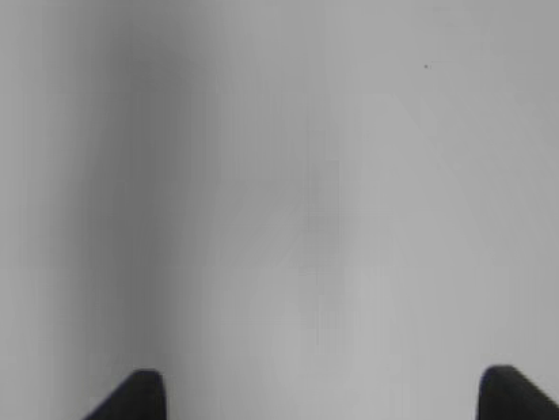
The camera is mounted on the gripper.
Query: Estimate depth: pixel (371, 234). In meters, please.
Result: It's roughly 0.331 m from the lens.
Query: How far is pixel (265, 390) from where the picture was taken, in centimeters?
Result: About 33.2 cm.
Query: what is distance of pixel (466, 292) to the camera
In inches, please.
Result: 13.0 in from the camera.
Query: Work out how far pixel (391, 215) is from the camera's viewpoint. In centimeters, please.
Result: About 33.1 cm.
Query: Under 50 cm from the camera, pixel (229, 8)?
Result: yes
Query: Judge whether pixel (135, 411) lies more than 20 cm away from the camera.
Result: no
